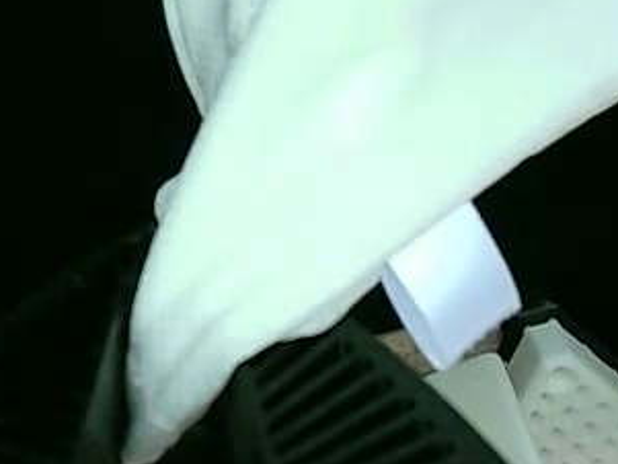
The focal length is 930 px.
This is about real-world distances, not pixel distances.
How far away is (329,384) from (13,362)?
3.4 centimetres

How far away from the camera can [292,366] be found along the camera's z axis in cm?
10.7

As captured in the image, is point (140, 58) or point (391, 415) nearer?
point (391, 415)

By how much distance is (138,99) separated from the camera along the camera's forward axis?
22.6 centimetres

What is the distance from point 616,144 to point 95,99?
0.138m

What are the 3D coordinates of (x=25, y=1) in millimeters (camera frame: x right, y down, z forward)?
(-66, -53, 210)

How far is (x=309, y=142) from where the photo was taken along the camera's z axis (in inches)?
4.77

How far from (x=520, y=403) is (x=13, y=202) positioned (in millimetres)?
152

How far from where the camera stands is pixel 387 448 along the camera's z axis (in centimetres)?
9.4

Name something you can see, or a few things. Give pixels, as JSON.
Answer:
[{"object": "white fabric tag", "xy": [452, 286]}]

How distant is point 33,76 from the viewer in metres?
0.220

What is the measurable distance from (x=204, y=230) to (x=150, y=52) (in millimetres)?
115

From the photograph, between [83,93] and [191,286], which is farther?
[83,93]

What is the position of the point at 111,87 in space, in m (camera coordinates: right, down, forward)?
(-0.048, -0.035, 0.223)

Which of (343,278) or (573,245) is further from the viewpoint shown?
(573,245)

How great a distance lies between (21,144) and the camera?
23.0 cm

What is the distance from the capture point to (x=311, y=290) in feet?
0.375

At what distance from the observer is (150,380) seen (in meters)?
0.115
